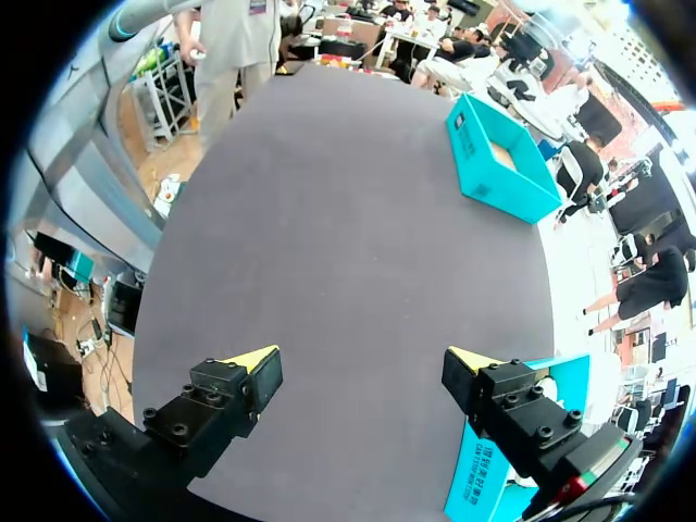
Based on this photo, what's the distance between the surface at (235, 270) and the surface at (516, 207)? Reply in plain English.
A string stretched from the surface at (235, 270) to the surface at (516, 207) would measure 68.4 cm.

If I'm looking through this camera, how far away is the surface at (235, 270)? Reply in plain English.
The surface at (235, 270) appears at a camera distance of 34.3 cm.

I'd like to know which is nearer the camera: the surface at (516, 207) or the surface at (429, 253). Reply in plain English.
Between the surface at (516, 207) and the surface at (429, 253), the one closer to the camera is the surface at (429, 253).

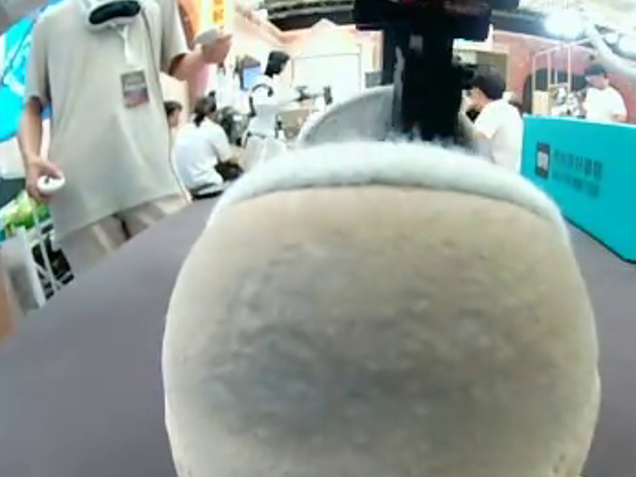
Based on this photo, what's the distance between the surface at (167, 211) and the surface at (622, 90)? Reply in plain English.
A string stretched from the surface at (167, 211) to the surface at (622, 90) would measure 594.8 cm.

If I'm looking through this camera, how far away is the surface at (167, 211)? Reply in plain English.
The surface at (167, 211) appears at a camera distance of 97.4 cm.

I'd like to know which is nearer the camera: the surface at (99, 345) or the surface at (250, 19). Reply in plain English.
Between the surface at (99, 345) and the surface at (250, 19), the one closer to the camera is the surface at (99, 345).

